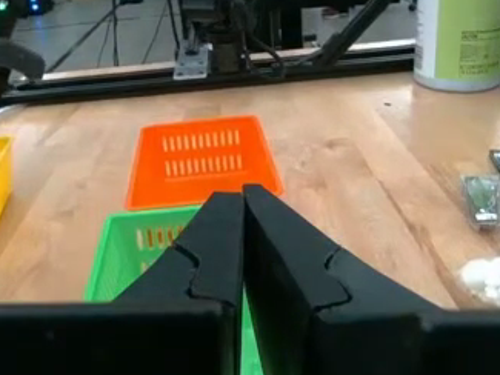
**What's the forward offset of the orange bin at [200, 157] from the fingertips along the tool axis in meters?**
About 0.349 metres

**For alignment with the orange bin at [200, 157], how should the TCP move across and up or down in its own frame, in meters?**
Left: 0.004 metres, down: 0.151 metres

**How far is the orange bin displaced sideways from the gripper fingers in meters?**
Left: 0.004 metres

